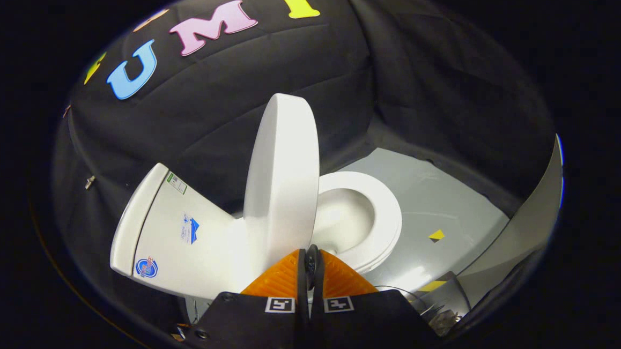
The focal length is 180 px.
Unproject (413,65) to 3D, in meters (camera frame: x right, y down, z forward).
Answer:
(0.490, -0.608, 0.566)

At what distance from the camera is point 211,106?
59.4 cm

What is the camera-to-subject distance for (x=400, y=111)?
33.12 inches

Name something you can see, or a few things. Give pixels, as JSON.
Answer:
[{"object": "lid", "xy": [282, 184]}]

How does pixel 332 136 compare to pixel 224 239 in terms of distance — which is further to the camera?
pixel 332 136

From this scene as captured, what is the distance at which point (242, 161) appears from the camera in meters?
0.820

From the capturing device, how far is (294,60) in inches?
23.71

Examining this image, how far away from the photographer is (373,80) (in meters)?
0.806

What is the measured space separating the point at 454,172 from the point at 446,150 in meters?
0.147

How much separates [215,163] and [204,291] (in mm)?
683

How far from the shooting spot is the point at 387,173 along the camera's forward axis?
875 mm

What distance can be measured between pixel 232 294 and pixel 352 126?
1010mm

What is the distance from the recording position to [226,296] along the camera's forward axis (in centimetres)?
6.0

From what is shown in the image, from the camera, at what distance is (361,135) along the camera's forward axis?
3.374 ft

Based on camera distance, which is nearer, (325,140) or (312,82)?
(312,82)

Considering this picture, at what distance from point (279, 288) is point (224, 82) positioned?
76.8cm

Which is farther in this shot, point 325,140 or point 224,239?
point 325,140

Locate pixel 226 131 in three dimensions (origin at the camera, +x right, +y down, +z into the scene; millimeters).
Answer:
(-369, -222, 692)
